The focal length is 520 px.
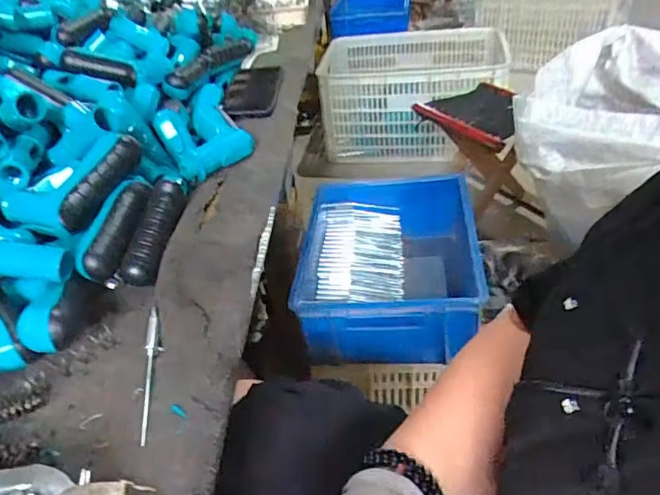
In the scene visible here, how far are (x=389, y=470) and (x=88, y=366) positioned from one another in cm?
25.4

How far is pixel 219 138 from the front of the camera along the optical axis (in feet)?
1.845

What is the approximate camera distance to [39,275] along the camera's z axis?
426 mm

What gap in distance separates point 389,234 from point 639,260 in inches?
27.57

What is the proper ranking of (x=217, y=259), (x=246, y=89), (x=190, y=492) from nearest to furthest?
(x=190, y=492) → (x=217, y=259) → (x=246, y=89)

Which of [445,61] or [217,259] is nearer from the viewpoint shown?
[217,259]

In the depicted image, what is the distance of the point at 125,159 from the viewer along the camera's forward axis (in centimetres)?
48.8

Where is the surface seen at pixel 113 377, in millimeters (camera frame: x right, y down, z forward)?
(-169, 101, 398)

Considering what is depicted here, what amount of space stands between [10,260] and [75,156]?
0.134 metres

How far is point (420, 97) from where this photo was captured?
1.787m

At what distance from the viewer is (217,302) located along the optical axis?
44.8 centimetres

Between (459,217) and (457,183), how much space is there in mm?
70

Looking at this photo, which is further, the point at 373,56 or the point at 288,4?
the point at 373,56

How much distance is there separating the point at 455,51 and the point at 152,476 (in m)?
2.114

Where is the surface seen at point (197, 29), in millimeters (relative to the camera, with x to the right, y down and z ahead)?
(-198, -326, 769)

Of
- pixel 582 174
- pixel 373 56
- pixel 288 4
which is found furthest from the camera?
pixel 373 56

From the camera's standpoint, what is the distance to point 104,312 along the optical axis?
1.521 ft

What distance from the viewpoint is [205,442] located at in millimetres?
351

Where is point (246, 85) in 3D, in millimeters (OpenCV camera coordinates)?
(-137, -265, 843)

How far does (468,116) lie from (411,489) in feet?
4.330

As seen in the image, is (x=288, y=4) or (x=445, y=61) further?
(x=445, y=61)

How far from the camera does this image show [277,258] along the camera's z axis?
0.848 meters

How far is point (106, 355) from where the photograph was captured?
0.416 meters
